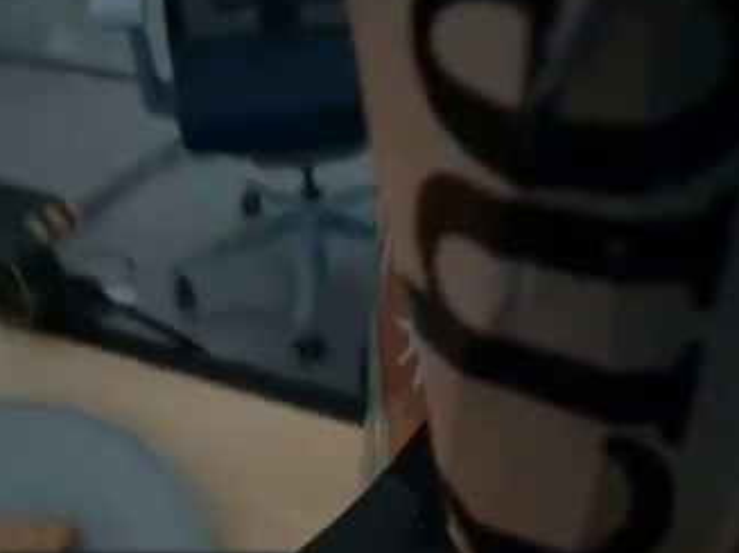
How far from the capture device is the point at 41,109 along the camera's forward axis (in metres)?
2.68

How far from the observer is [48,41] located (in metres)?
3.22

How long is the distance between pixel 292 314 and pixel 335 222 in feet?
0.78

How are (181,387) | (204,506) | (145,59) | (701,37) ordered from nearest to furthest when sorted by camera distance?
(701,37)
(204,506)
(181,387)
(145,59)

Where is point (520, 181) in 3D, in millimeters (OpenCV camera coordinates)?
(10, -6, 49)

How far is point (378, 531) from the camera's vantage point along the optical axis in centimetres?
6.3

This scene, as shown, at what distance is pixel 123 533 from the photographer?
32.6 cm

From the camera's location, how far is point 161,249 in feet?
6.40

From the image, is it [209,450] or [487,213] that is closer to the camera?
[487,213]

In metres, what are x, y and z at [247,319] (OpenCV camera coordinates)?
(-0.275, 0.100, 1.709)

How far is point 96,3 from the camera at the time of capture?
1297 mm

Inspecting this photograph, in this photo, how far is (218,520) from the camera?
0.34 metres

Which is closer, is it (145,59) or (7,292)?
(7,292)

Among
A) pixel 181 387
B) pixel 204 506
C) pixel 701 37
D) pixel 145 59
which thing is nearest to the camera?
pixel 701 37

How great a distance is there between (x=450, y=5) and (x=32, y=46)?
3.57 m

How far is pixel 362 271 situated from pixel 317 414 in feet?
4.54

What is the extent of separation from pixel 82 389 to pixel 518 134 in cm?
41.0

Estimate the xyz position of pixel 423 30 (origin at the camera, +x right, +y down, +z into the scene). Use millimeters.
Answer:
(4, -16, 49)

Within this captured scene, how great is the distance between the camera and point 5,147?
8.075ft

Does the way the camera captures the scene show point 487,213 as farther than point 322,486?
No

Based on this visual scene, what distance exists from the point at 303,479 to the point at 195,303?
4.759 feet

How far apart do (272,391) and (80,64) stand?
9.752ft

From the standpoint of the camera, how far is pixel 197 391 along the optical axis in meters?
0.41
